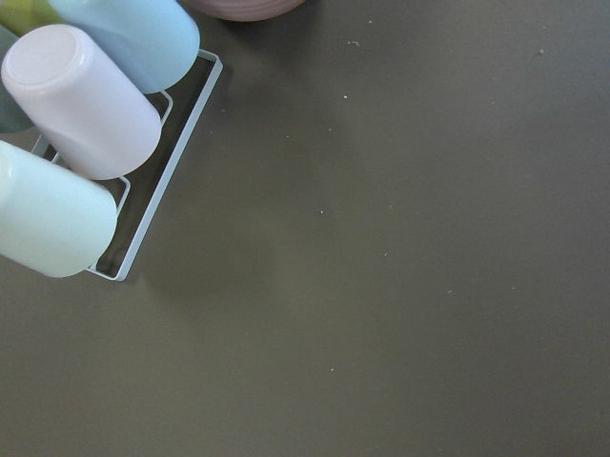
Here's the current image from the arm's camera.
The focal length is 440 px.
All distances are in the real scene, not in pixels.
The distance separating the spot at pixel column 200, row 318 and the spot at pixel column 13, row 319 is roughly 17 centimeters.
The distance separating the spot at pixel column 470, row 296 and the spot at pixel column 263, row 39 is roughly 30 centimeters.
The distance separating the spot at pixel column 246, row 98 and the spot at pixel column 404, row 191 is roughly 17 centimeters.
Out of the spot at pixel column 263, row 39 and the spot at pixel column 470, row 296, the one further from the camera is the spot at pixel column 263, row 39.
The spot at pixel column 13, row 319 lies at roughly 40 centimeters from the camera.
